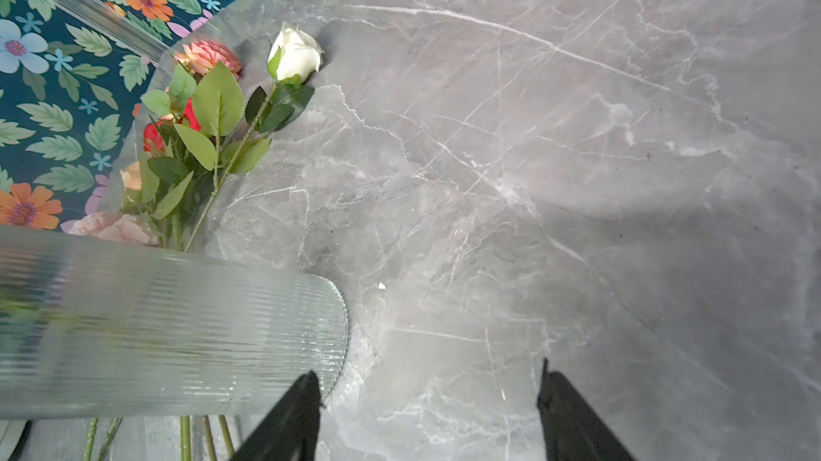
Across and up/down, how far is the stem at [92, 430] from where the TCP is pointing?
(A) 325 millimetres to the left; 270 millimetres down
(B) 325 millimetres to the right; 270 millimetres up
(C) 325 millimetres to the right; 270 millimetres down
(D) 325 millimetres to the left; 270 millimetres up
Answer: A
how much distance between gripper fingers and the white rose at [302, 53]
(A) 525 millimetres
(B) 345 millimetres
(C) 227 millimetres
Answer: B
In gripper-forward terms, how far away is the stem at [92, 430] from the tips?
(A) 89 millimetres
(B) 154 millimetres
Answer: B
